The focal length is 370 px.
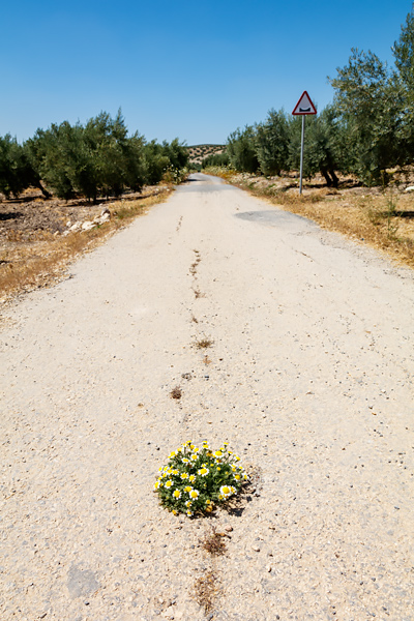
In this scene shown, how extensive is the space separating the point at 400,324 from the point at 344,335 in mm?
746

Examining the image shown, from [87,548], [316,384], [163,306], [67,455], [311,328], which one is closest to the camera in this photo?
[87,548]

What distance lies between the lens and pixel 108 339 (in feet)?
14.4

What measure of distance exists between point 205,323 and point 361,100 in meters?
9.02

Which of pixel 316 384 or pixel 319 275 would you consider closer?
pixel 316 384

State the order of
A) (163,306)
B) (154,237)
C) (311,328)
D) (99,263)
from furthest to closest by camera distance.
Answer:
(154,237)
(99,263)
(163,306)
(311,328)

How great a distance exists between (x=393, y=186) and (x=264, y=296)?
13.7 m

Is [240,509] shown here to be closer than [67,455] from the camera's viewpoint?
Yes

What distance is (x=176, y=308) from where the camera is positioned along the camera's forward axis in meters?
5.19

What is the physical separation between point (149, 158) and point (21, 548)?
1341 inches

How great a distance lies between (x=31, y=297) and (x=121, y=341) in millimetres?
2479

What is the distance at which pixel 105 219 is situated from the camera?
49.6 feet

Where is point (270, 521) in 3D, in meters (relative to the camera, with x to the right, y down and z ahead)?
(0.37, 1.23, 2.15)

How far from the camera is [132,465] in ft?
8.47

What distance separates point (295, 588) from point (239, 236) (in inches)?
328

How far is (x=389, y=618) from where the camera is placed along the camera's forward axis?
1.65 meters

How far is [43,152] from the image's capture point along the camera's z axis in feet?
109

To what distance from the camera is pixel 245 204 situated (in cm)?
1608

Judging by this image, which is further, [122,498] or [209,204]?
[209,204]

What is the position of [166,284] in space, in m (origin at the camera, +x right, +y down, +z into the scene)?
(-0.69, -0.45, 6.24)

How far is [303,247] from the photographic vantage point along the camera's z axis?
7973mm

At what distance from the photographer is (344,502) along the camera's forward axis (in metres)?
2.23

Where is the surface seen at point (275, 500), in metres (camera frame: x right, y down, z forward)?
(0.43, 1.17, 2.28)
